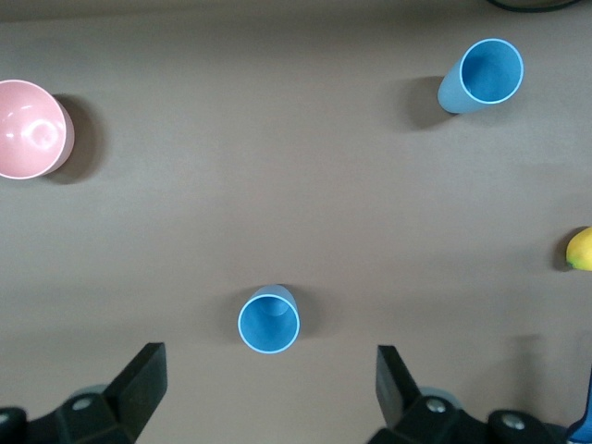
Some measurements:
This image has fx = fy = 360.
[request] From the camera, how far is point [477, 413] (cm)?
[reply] 57.5 centimetres
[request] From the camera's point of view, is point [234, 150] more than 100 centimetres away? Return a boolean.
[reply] False
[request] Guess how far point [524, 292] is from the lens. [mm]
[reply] 559 millimetres
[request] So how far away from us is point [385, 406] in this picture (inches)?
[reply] 5.2 inches
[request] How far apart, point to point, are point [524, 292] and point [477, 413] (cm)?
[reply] 20.9 centimetres
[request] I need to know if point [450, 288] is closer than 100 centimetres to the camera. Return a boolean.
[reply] True
